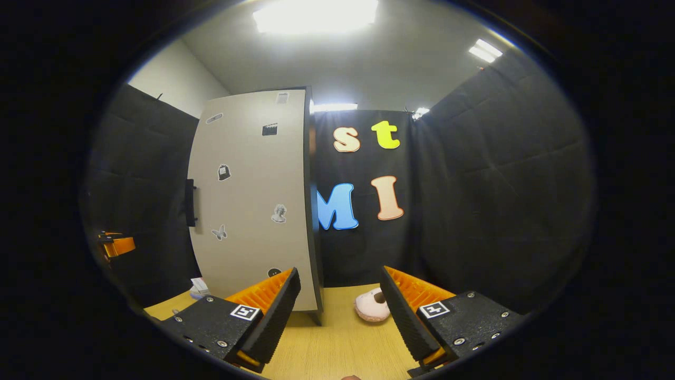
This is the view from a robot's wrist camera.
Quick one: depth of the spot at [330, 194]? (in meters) 0.31
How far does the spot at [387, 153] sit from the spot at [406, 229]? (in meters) 0.18
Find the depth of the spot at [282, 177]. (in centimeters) 12
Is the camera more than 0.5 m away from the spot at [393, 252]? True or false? false
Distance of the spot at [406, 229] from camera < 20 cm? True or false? false
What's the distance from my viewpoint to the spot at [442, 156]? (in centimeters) 26
